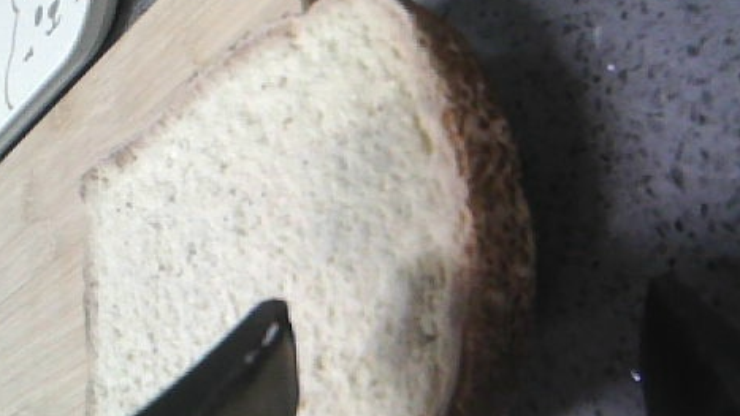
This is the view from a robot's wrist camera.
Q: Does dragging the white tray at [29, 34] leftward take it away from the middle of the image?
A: yes
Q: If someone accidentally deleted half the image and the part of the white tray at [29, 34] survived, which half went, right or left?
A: right
